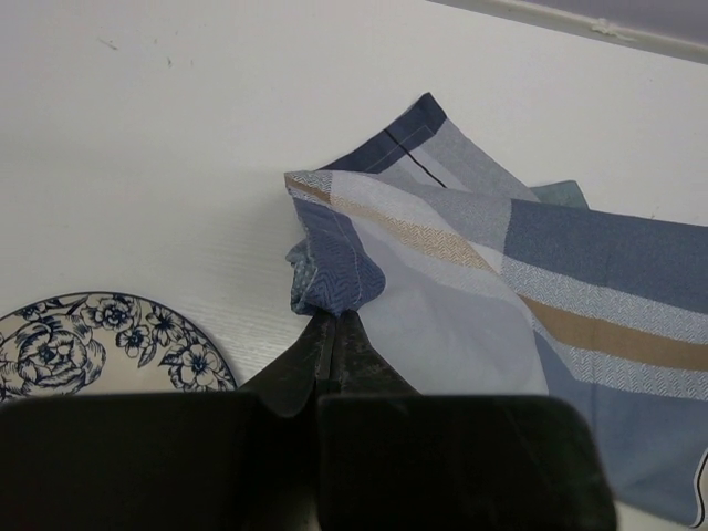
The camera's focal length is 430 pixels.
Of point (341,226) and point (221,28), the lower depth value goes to point (341,226).
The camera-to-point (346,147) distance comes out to 0.378 metres.
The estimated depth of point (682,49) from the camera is 0.461 metres.
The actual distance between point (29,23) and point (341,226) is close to 0.344 metres.
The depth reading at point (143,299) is 0.306 metres.
